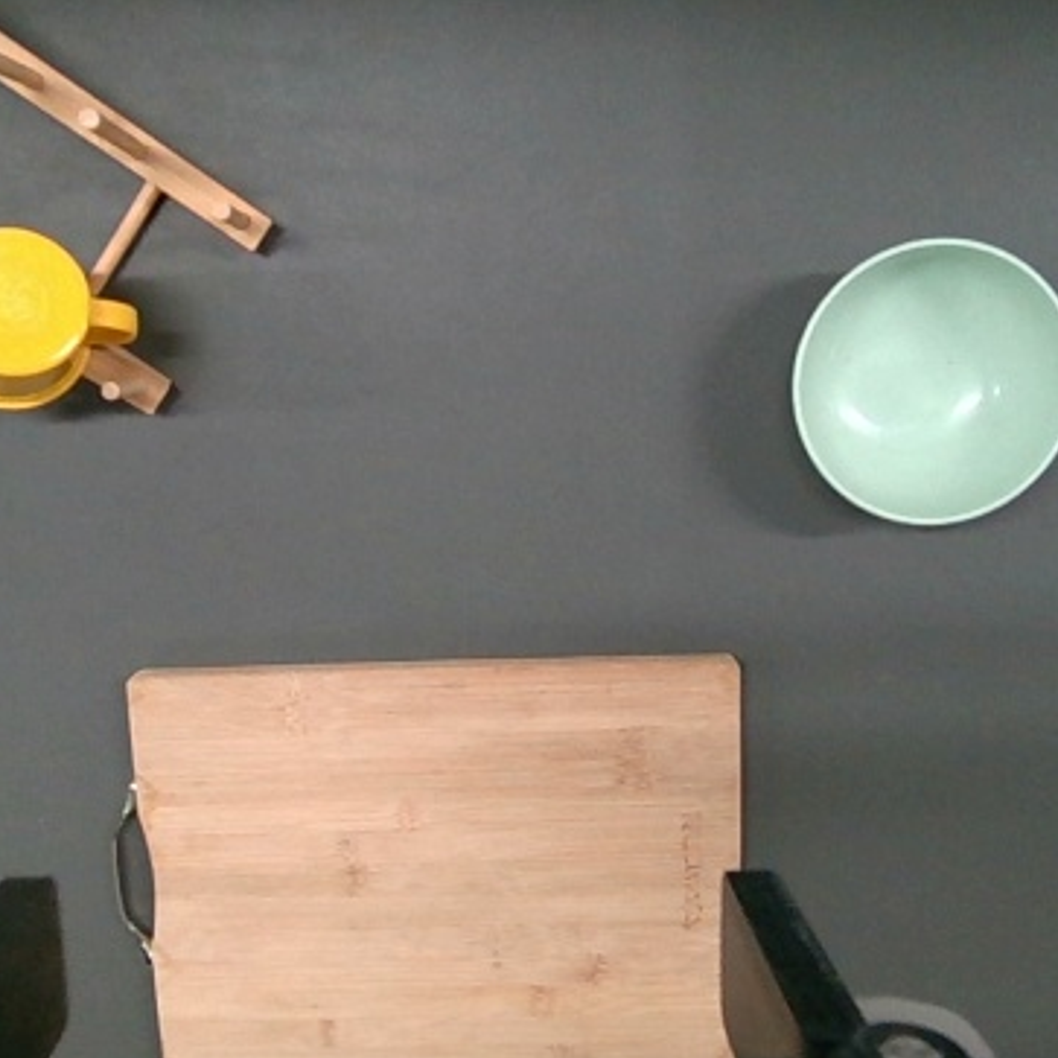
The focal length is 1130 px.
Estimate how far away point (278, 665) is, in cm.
61.8
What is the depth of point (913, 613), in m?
0.604
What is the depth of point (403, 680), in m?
0.607
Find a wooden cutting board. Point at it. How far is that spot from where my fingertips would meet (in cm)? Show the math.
Where the fingertips would meet: pixel (395, 946), depth ≈ 16.4 cm
Wooden cutting board: pixel (429, 864), depth ≈ 62.3 cm
Forward = object depth − fingertip depth = 62.3 − 16.4 = 45.9 cm
Right of the fingertips ≈ -1.0 cm
Down from the fingertips ≈ 12.8 cm
Straight-line distance = √(forward² + right² + down²) = √(45.9² + (-1.0)² + 12.8²) = 47.7 cm
